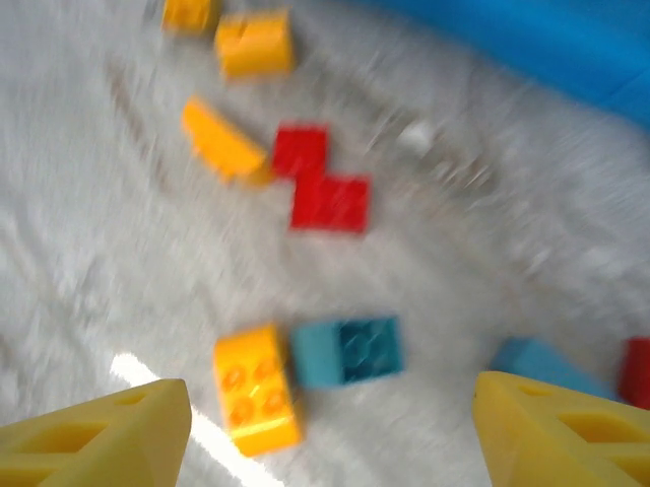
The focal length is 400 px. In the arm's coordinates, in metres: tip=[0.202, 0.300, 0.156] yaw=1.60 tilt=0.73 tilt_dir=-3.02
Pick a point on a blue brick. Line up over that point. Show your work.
Blue brick: at (345, 351)
Spot straight below the gripper: (347, 377)
Error right in the image ≈ -0.001 m
Error up in the image ≈ 0.012 m
Image right, in the arm's axes = (cos(yaw), sin(yaw)) = (cos(1.60), sin(1.60)) = (-0.029, 1.000)
Image up, in the arm's axes = (-sin(yaw), cos(yaw)) = (-1.000, -0.029)
Move = error right × image right + error up × image up = -0.001 × (-0.029, 1.000) + 0.012 × (-1.000, -0.029) = (-0.012, -0.001) m
Goal = tip + move = (0.202, 0.300) + (-0.012, -0.001) = (0.190, 0.299) m
Length of the move = √((-0.012)² + (-0.001)²) = 0.012 m
Lined up to begin with (within 0.02 m)? 0.012 < 0.02, so yes
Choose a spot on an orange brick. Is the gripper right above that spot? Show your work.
Orange brick: at (256, 388)
Spot straight below the gripper: (347, 377)
Error right in the image ≈ -0.043 m
Error up in the image ≈ -0.005 m
Image right, in the arm's axes = (cos(yaw), sin(yaw)) = (cos(1.60), sin(1.60)) = (-0.029, 1.000)
Image up, in the arm's axes = (-sin(yaw), cos(yaw)) = (-1.000, -0.029)
Move = error right × image right + error up × image up = -0.043 × (-0.029, 1.000) + (-0.005) × (-1.000, -0.029) = (0.006, -0.043) m
Goal = tip + move = (0.202, 0.300) + (0.006, -0.043) = (0.208, 0.257) m
Length of the move = √(0.006² + (-0.043)²) = 0.043 m
Lined up (within 0.02 m)? 0.043 ≥ 0.02, so no
